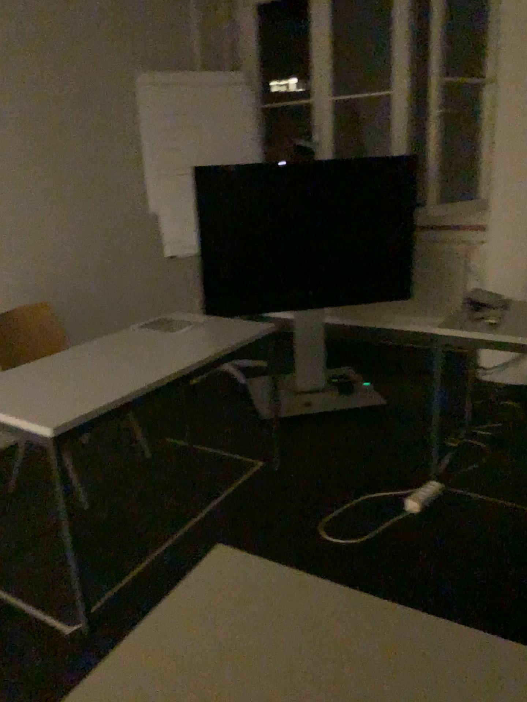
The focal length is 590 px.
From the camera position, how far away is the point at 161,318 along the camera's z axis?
9.15 feet

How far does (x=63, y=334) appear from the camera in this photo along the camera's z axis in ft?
10.9

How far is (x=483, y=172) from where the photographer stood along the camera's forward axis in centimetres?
385

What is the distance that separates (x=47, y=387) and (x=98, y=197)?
6.19 feet

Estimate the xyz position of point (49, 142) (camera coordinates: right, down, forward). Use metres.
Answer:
(-1.17, -1.10, 3.22)

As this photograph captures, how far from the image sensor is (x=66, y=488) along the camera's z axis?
8.99 feet

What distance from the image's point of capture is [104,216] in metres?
3.62

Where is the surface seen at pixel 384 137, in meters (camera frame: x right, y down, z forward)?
(0.84, -1.43, 4.06)

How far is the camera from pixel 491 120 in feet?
12.2

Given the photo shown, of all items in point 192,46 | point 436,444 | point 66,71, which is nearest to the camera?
point 436,444

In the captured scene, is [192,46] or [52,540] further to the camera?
[192,46]

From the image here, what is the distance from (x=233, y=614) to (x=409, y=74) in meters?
3.69

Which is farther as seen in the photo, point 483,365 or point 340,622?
point 483,365

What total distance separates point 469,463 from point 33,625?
1.97 meters

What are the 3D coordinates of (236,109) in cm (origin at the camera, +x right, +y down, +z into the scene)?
(-17, -148, 372)

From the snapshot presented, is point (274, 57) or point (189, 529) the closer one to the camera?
point (189, 529)

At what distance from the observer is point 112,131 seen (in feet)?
11.8

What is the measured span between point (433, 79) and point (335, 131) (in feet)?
2.73

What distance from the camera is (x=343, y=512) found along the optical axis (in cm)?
244

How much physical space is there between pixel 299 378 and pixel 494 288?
4.37 feet

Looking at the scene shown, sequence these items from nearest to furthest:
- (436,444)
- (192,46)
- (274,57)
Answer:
(436,444) < (192,46) < (274,57)

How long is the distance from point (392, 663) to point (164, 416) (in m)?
2.70

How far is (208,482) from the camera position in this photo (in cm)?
273
